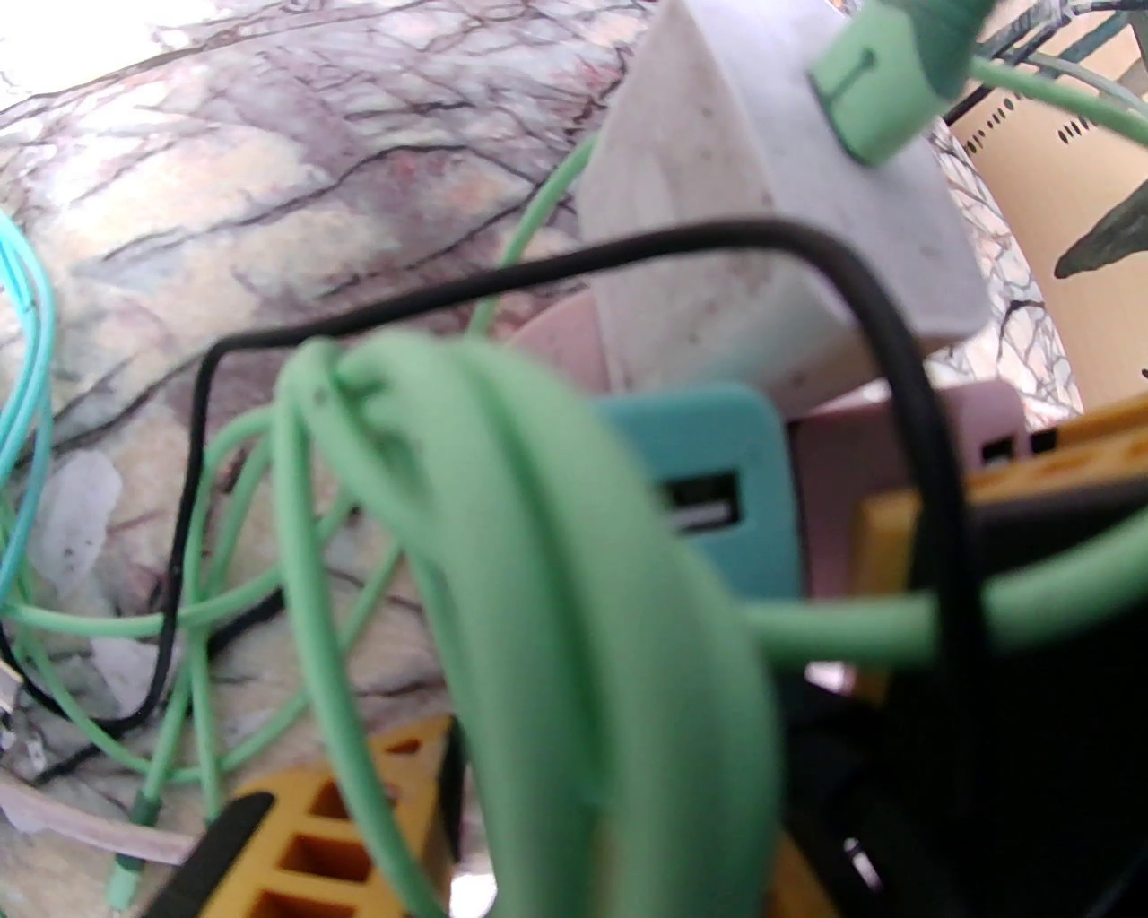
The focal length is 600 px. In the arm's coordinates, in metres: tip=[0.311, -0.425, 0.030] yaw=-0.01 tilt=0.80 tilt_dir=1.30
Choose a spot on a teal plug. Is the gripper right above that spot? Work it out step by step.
Teal plug: at (894, 68)
Spot straight below the gripper: (462, 699)
Gap right in the picture: about 0.017 m
Gap up in the picture: about 0.061 m
Picture right, in the arm's axes = (cos(yaw), sin(yaw)) = (cos(-0.01), sin(-0.01)) = (1.000, -0.010)
Picture up, in the arm's axes = (-sin(yaw), cos(yaw)) = (0.010, 1.000)
Move = gap right * picture right + gap up * picture up = 0.017 * (1.000, -0.010) + 0.061 * (0.010, 1.000) = (0.018, 0.061) m
Goal = tip + move = (0.311, -0.425) + (0.018, 0.061) = (0.329, -0.364) m
Distance to move = sqrt(0.018^2 + 0.061^2) = 0.064 m
Lined up (within 0.02 m)? 0.064 >= 0.02, so no
